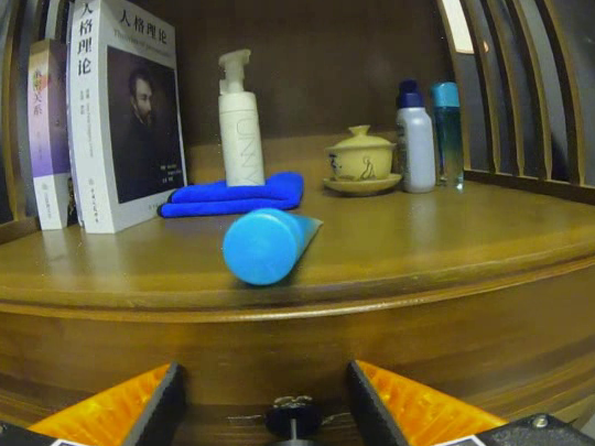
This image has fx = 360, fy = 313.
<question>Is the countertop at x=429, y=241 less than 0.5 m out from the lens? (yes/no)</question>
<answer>Yes.</answer>
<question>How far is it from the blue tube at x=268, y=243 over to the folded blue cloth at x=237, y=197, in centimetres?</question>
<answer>20.1 cm.</answer>
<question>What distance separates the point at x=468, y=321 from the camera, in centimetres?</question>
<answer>14.4 cm.</answer>
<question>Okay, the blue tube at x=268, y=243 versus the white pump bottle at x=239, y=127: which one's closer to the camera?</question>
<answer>The blue tube.</answer>
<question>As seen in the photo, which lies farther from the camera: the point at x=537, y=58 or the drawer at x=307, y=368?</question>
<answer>The point at x=537, y=58.</answer>
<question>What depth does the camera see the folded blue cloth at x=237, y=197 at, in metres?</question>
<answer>0.338 m.</answer>
